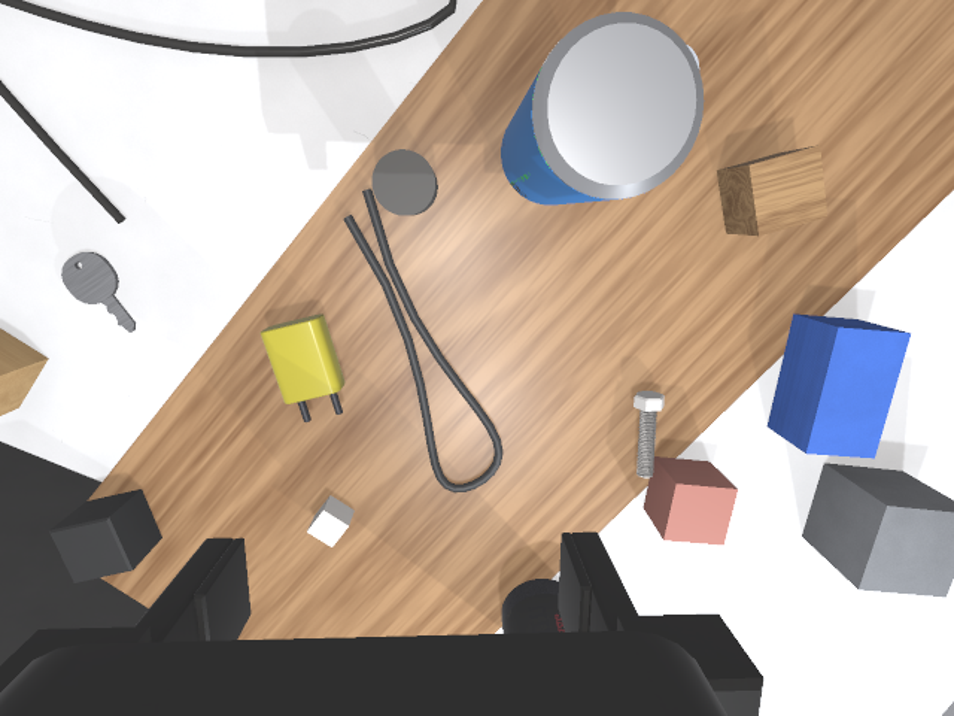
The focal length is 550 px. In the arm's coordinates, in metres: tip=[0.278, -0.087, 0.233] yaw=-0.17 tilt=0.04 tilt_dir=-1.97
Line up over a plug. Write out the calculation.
Plug: pixel (304, 361)
Where the gripper would land: (438, 344)
Error right in the picture ≈ -0.071 m
Error up in the picture ≈ -0.005 m
Picture right, in the arm's axes = (cos(yaw), sin(yaw)) = (cos(-0.17), sin(-0.17)) = (0.986, -0.169)
Picture up, in the arm's axes = (-sin(yaw), cos(yaw)) = (0.169, 0.986)
Move = error right × picture right + error up × picture up = -0.071 × (0.986, -0.169) + (-0.005) × (0.169, 0.986) = (-0.071, 0.007) m
Target = tip + move = (0.278, -0.087) + (-0.071, 0.007) = (0.207, -0.080) m
Length of the move = √((-0.071)² + 0.007²) = 0.071 m
Already lined up (within 0.02 m)? 0.071 ≥ 0.02, so no
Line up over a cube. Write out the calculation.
Cube: pixel (689, 500)
Where the gripper would land: (438, 344)
Error right in the picture ≈ 0.142 m
Error up in the picture ≈ -0.082 m
Picture right, in the arm's axes = (cos(yaw), sin(yaw)) = (cos(-0.17), sin(-0.17)) = (0.986, -0.169)
Picture up, in the arm's axes = (-sin(yaw), cos(yaw)) = (0.169, 0.986)
Move = error right × picture right + error up × picture up = 0.142 × (0.986, -0.169) + (-0.082) × (0.169, 0.986) = (0.126, -0.105) m
Target = tip + move = (0.278, -0.087) + (0.126, -0.105) = (0.404, -0.192) m
Length of the move = √(0.126² + (-0.105)²) = 0.164 m
Already lined up (within 0.02 m)? 0.164 ≥ 0.02, so no
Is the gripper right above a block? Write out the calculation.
Block: pixel (331, 521)
Where the gripper would land: (438, 344)
Error right in the picture ≈ -0.063 m
Error up in the picture ≈ -0.103 m
Picture right, in the arm's axes = (cos(yaw), sin(yaw)) = (cos(-0.17), sin(-0.17)) = (0.986, -0.169)
Picture up, in the arm's axes = (-sin(yaw), cos(yaw)) = (0.169, 0.986)
Move = error right × picture right + error up × picture up = -0.063 × (0.986, -0.169) + (-0.103) × (0.169, 0.986) = (-0.080, -0.091) m
Target = tip + move = (0.278, -0.087) + (-0.080, -0.091) = (0.198, -0.178) m
Length of the move = √((-0.080)² + (-0.091)²) = 0.121 m
Lined up (within 0.02 m)? 0.121 ≥ 0.02, so no
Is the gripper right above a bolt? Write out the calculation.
Bolt: pixel (647, 428)
Where the gripper would land: (438, 344)
Error right in the picture ≈ 0.123 m
Error up in the picture ≈ -0.049 m
Picture right, in the arm's axes = (cos(yaw), sin(yaw)) = (cos(-0.17), sin(-0.17)) = (0.986, -0.169)
Picture up, in the arm's axes = (-sin(yaw), cos(yaw)) = (0.169, 0.986)
Move = error right × picture right + error up × picture up = 0.123 × (0.986, -0.169) + (-0.049) × (0.169, 0.986) = (0.113, -0.069) m
Target = tip + move = (0.278, -0.087) + (0.113, -0.069) = (0.391, -0.156) m
Length of the move = √(0.113² + (-0.069)²) = 0.132 m
Lined up (within 0.02 m)? 0.132 ≥ 0.02, so no
